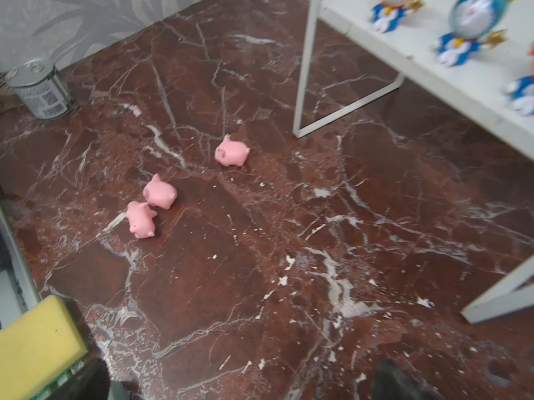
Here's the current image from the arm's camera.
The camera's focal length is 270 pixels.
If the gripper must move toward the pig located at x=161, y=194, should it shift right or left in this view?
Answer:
left
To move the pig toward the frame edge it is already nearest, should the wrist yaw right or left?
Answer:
right
